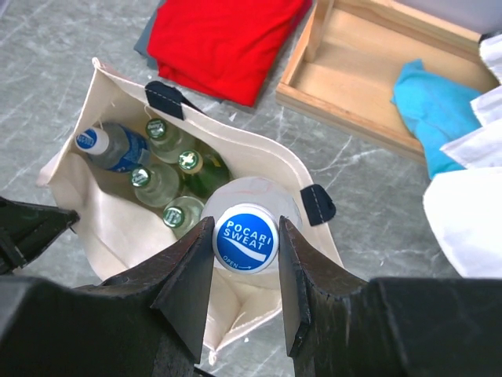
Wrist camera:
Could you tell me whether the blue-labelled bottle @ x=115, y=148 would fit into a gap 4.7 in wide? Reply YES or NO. YES
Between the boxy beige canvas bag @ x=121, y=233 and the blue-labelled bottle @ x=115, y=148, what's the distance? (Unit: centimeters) 10.3 cm
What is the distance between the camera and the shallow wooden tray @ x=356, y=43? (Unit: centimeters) 57.5 cm
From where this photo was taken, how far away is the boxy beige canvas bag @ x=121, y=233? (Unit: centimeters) 36.3 cm
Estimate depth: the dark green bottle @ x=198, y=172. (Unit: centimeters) 40.3 cm
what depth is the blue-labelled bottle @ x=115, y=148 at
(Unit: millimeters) 376 mm
